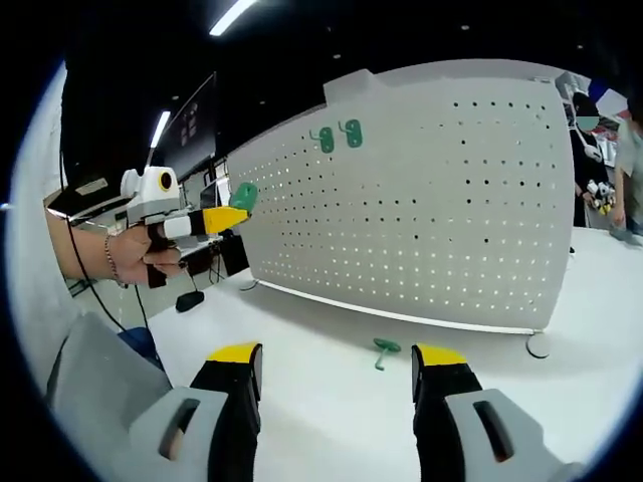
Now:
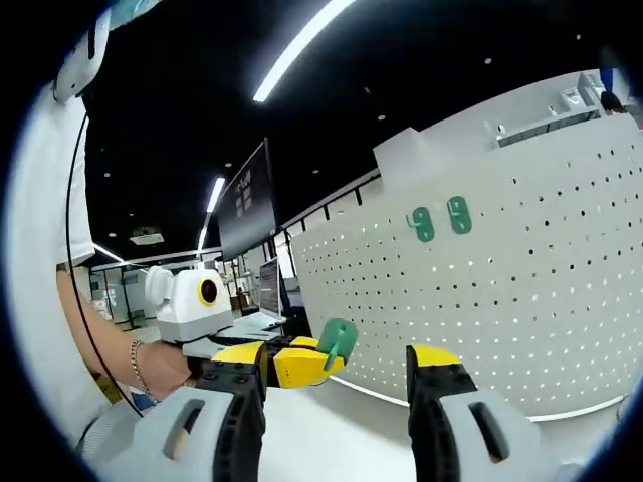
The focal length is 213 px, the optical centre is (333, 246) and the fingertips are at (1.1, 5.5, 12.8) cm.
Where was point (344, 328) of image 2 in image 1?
[249, 190]
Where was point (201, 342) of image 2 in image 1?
[156, 220]
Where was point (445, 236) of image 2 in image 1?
[342, 149]
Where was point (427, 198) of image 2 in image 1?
[331, 120]
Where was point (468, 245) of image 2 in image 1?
[364, 159]
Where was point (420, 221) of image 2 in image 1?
[323, 136]
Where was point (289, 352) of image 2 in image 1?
[214, 208]
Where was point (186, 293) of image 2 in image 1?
[150, 181]
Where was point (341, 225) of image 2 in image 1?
[266, 142]
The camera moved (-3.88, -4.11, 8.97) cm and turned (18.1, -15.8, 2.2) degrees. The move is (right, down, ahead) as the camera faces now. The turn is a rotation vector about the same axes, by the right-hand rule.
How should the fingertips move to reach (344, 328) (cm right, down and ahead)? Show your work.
In image 1: (249, 190)
Lens distortion: too large to triangulate
Depth by eye ≈ 14.6 cm
Right of the camera ≈ 0.8 cm
Down from the camera ≈ 6.0 cm
Offset = (right, down, depth) − fingertips = (0.8, 6.0, 14.6) − (1.1, 5.5, 12.8) = (-0.3, 0.5, 1.8) cm
Would closing now pinch that exact spot? no
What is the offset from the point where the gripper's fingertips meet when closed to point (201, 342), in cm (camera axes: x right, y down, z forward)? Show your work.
In image 1: (156, 220)
Lens distortion: too large to triangulate
Depth by eye ≈ 14.5 cm
Right of the camera ≈ -11.4 cm
Down from the camera ≈ 8.4 cm
Offset = (right, down, depth) − fingertips = (-11.4, 8.4, 14.5) − (1.1, 5.5, 12.8) = (-12.5, 2.9, 1.7) cm
Would closing now pinch that exact spot? no
